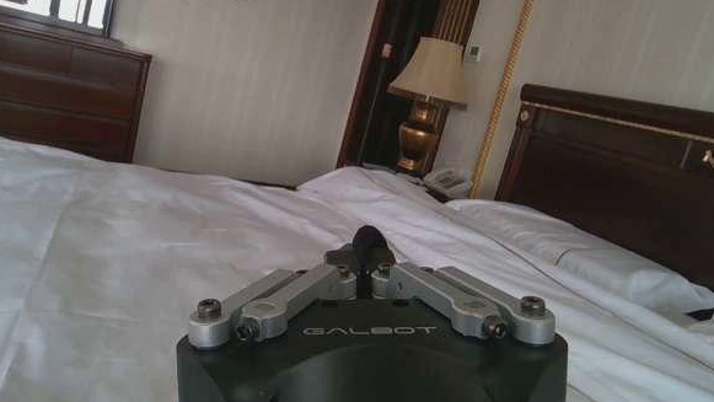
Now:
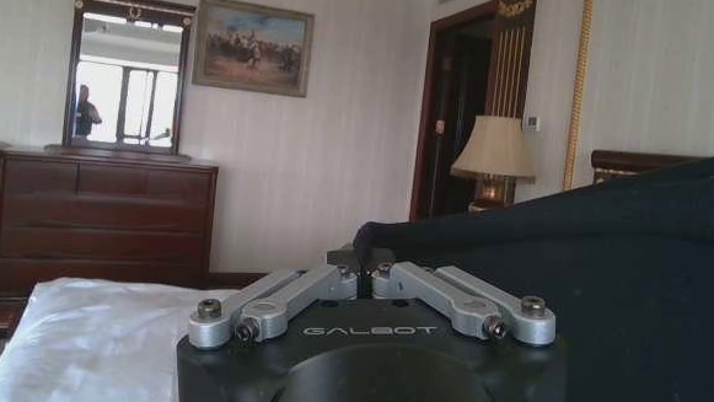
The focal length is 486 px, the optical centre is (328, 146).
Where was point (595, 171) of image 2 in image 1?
[522, 104]
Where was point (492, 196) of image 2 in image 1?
[423, 118]
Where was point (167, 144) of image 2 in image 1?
[99, 26]
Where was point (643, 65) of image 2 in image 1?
[586, 5]
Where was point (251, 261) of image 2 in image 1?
[179, 158]
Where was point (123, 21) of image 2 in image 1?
out of view
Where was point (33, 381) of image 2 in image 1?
out of view
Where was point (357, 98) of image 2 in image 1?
[307, 8]
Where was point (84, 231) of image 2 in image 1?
out of view
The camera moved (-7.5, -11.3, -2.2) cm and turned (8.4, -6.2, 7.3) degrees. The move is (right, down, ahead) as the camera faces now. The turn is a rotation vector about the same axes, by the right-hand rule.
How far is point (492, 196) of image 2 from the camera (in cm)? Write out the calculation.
In image 1: (423, 118)
Lens distortion: small
Corrected for the turn = (423, 118) rotated by (-8.4, 6.2, -7.3) degrees = (479, 174)
Parallax in y = 174 - 196 = -22 px
Pixels from centre = 174 - 146 = 28 px
Depth = (focal length * move down - pixels from centre * move ahead) / parallax = (486 * (-11.3) - 28 * (-2.2)) / (-22) = (-5491.8 - (-61.6)) / (-22) = -5430.2 / (-22) = 246.8 cm
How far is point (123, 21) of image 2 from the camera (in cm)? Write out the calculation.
In image 1: out of view, so can't triangulate
Depth: about 306.1 cm
